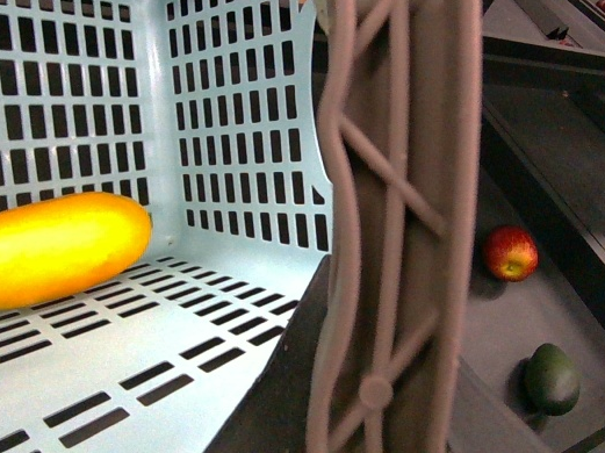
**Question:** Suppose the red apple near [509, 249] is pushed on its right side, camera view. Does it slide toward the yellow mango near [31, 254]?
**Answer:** Yes.

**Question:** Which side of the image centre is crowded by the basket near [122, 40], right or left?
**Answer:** Left.

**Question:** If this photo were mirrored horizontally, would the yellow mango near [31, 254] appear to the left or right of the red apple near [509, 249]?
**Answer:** Right.

